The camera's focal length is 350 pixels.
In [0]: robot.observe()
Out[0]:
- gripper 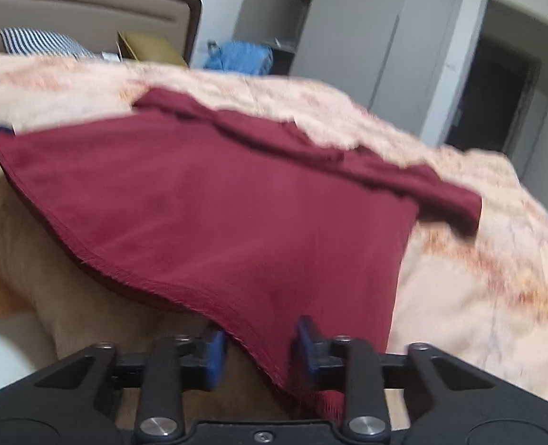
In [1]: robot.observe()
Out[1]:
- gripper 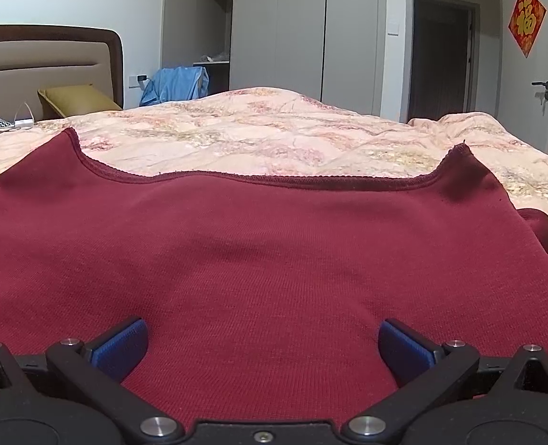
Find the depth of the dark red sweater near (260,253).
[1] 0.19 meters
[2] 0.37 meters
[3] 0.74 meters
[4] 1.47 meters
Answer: [1] 0.19 meters
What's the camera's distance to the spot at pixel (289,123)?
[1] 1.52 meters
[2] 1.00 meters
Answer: [2] 1.00 meters
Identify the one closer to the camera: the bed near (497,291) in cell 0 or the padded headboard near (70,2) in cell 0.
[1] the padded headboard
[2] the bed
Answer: [2] the bed
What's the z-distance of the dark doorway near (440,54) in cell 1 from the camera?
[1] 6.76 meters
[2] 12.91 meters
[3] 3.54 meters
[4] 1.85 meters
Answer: [3] 3.54 meters
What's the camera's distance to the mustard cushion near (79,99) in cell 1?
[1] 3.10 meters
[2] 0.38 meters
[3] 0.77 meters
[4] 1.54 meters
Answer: [4] 1.54 meters
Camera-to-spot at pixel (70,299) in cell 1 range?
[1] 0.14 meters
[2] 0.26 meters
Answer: [1] 0.14 meters
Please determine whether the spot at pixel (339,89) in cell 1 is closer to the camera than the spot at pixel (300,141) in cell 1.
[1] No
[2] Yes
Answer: [1] No
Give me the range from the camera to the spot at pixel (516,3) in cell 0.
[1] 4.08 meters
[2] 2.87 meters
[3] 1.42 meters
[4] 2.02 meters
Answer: [4] 2.02 meters
